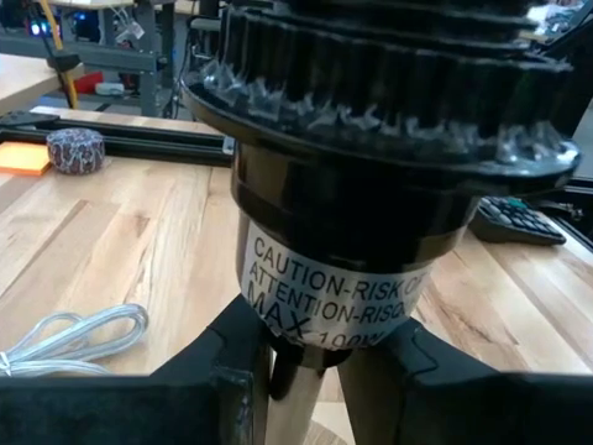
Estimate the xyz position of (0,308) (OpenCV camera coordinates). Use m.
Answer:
(-0.183, 0.053, 0.234)

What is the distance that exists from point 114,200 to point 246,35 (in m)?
0.338

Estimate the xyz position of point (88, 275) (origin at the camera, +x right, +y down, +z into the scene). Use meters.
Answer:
(-0.145, 0.037, 0.269)

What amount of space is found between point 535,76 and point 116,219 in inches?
13.12

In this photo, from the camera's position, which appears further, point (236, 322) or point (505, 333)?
point (505, 333)

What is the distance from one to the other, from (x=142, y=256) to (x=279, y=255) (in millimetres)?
259

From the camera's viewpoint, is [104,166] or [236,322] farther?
[104,166]

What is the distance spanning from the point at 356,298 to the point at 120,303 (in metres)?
0.230

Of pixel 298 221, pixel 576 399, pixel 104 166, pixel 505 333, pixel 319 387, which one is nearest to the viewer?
pixel 576 399

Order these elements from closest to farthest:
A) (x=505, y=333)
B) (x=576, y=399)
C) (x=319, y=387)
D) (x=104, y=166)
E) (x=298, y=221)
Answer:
1. (x=576, y=399)
2. (x=298, y=221)
3. (x=319, y=387)
4. (x=505, y=333)
5. (x=104, y=166)

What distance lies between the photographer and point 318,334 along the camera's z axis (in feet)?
0.225

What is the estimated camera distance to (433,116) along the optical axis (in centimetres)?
5.1

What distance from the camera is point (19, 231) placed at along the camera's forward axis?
29.3 cm

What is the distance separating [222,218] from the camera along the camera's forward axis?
0.362 metres

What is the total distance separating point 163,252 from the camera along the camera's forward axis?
0.305m

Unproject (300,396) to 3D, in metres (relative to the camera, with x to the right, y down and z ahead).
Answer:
(0.001, 0.036, 0.082)

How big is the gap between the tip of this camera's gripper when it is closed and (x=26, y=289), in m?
0.230

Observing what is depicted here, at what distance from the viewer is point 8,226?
29.7 cm

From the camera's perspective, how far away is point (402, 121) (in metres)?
0.051

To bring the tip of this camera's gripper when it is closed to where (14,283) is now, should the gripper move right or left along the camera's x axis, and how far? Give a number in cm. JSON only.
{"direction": "left", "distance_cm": 19.1}

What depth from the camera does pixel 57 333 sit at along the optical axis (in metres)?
0.228

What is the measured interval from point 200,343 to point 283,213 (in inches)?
1.07

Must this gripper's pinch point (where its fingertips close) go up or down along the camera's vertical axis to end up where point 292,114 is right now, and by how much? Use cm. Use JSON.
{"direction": "up", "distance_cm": 3.4}

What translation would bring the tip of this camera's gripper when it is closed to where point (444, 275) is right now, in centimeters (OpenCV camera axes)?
(12.0, 2.4, 23.3)

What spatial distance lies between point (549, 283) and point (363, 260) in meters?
0.365

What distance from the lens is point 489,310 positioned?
0.311m
